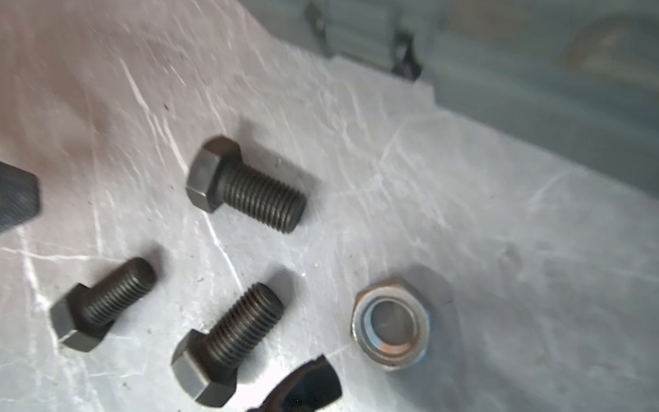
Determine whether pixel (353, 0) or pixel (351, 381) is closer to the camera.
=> pixel (353, 0)
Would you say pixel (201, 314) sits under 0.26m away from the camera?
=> yes
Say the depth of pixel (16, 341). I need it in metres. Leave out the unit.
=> 0.18
